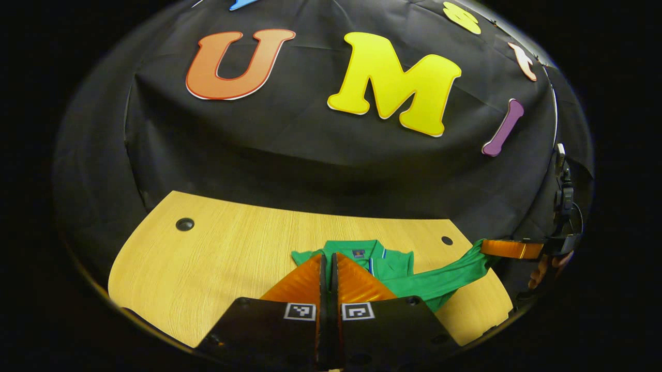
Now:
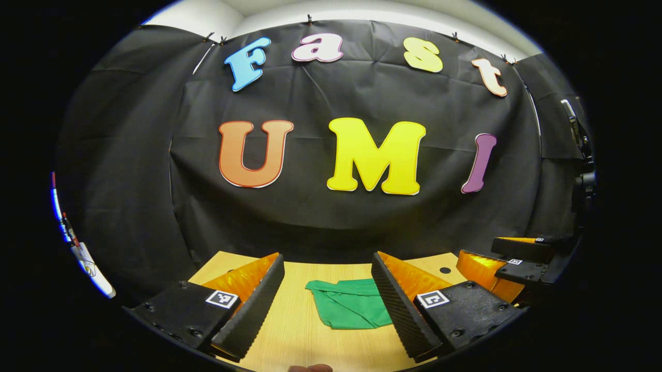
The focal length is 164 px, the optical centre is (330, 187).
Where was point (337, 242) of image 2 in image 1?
[328, 184]
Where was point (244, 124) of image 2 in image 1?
[231, 34]
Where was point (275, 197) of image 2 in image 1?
[253, 114]
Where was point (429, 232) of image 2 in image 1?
[437, 190]
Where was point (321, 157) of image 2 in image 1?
[326, 66]
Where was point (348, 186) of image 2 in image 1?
[357, 108]
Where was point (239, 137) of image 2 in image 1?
[220, 46]
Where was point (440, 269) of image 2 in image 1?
[442, 238]
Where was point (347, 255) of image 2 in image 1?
[338, 203]
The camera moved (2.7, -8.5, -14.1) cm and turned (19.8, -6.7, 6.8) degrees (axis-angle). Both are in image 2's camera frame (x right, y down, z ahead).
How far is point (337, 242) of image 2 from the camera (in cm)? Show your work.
In image 1: (328, 184)
Lens distortion: too large to triangulate
Depth ≈ 54.7 cm
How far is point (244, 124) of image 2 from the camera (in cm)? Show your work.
In image 1: (231, 34)
Lens distortion: too large to triangulate
Depth ≈ 45.5 cm
